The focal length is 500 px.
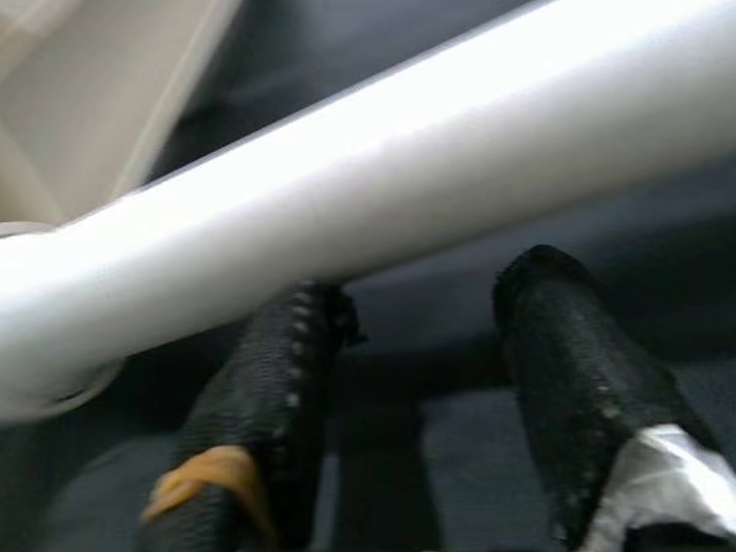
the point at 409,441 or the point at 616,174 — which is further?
the point at 409,441

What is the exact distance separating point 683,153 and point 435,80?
0.040 m

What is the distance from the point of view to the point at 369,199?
0.083 metres

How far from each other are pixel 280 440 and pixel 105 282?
0.061 meters

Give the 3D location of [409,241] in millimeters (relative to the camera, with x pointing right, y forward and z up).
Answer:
(7, 86, 6)

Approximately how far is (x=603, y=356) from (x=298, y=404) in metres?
0.039

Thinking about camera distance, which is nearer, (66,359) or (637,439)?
(637,439)

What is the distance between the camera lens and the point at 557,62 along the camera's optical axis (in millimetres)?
73

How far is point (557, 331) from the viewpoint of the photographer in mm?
70

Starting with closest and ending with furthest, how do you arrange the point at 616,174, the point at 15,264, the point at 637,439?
the point at 637,439 < the point at 616,174 < the point at 15,264

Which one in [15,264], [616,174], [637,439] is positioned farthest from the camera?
[15,264]

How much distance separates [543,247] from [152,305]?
0.077m

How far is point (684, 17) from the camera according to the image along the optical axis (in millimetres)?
67

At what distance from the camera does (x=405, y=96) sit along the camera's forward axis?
0.084 m

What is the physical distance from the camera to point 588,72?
0.234 ft

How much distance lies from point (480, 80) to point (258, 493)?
6.7cm

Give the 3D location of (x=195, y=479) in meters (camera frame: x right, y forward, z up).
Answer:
(-0.022, 0.065, -0.026)

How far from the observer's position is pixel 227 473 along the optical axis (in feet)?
0.208

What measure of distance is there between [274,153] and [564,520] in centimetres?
7.4

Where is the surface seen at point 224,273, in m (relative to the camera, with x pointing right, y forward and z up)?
(-0.027, 0.094, 0.000)

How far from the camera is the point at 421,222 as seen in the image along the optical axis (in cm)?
8.4

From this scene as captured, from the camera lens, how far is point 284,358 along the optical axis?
68 millimetres

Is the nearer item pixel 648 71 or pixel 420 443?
pixel 648 71
